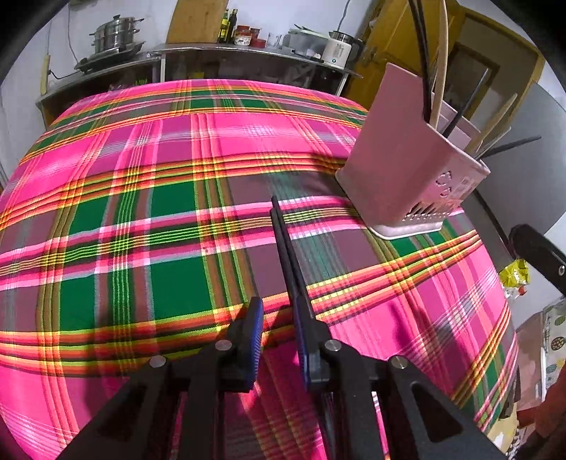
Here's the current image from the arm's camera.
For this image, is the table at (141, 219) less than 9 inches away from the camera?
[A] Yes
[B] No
[A]
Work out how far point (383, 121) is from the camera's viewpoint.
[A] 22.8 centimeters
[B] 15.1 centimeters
[B]
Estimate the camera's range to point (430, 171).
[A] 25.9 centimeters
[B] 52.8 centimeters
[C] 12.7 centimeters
[C]
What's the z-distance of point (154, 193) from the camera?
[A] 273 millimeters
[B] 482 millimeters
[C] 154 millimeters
[C]
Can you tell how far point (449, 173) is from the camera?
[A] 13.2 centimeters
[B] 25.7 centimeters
[A]
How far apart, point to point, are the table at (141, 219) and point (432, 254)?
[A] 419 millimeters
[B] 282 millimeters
[B]
